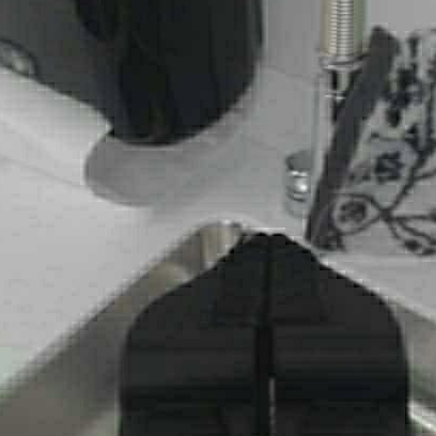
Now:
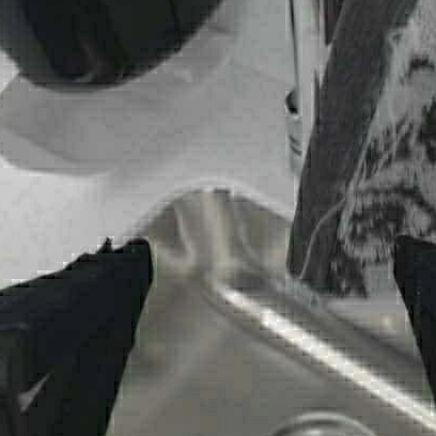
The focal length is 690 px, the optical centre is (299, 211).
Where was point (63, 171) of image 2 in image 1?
[118, 203]
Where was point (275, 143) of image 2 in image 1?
[271, 192]
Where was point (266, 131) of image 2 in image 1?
[266, 184]
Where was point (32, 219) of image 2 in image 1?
[97, 235]
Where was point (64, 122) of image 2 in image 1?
[119, 169]
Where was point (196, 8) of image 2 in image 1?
[227, 97]
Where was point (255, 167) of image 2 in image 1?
[257, 207]
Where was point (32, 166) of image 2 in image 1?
[97, 198]
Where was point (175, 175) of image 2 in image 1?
[200, 211]
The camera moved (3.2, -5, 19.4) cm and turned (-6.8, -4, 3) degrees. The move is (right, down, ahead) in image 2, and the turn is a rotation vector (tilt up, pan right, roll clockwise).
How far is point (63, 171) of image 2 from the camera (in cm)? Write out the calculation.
Match in image 1: (118, 203)
Lens distortion: small
Corrected for the turn = (118, 203) rotated by (6.8, 4, -3) degrees = (165, 130)
Disparity in x = 165 - 63 = 102 px
Pixels from centre = 165 - 299 = -134 px
Depth = (focal length * move right - pixels from centre * move ahead) / disparity = (690 * 3.2 - (-134) * 19.4) / 102 = (2208 - (-2599.6)) / 102 = 4807.6 / 102 = 47.1 cm
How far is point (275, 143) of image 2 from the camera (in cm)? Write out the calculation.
Match in image 1: (271, 192)
Lens distortion: small
Corrected for the turn = (271, 192) rotated by (6.8, 4, -3) degrees = (316, 110)
Disparity in x = 316 - 275 = 41 px
Pixels from centre = 316 - 299 = 17 px
Depth = (focal length * move right - pixels from centre * move ahead) / disparity = (690 * 3.2 - 17 * 19.4) / 41 = (2208 - 329.8) / 41 = 1878.2 / 41 = 45.8 cm
